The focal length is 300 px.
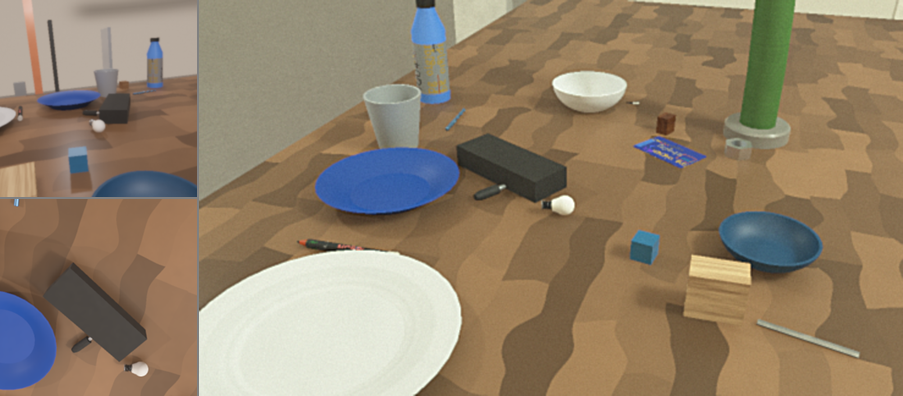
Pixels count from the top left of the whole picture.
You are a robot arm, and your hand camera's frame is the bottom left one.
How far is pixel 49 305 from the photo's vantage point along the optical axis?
42.2cm

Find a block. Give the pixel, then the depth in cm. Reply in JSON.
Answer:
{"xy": [95, 313], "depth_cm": 39.1}

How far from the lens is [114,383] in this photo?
46.7 centimetres

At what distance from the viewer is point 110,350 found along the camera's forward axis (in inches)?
16.20

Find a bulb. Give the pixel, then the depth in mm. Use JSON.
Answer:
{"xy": [137, 368], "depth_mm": 432}

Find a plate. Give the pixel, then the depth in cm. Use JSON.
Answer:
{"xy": [0, 340], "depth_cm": 44.4}

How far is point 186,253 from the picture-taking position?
382 mm

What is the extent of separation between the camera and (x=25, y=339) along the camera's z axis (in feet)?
1.446

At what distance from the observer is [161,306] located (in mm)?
412

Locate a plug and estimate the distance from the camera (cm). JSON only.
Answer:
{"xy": [81, 344], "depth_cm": 42.9}

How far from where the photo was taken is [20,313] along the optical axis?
1.384 ft
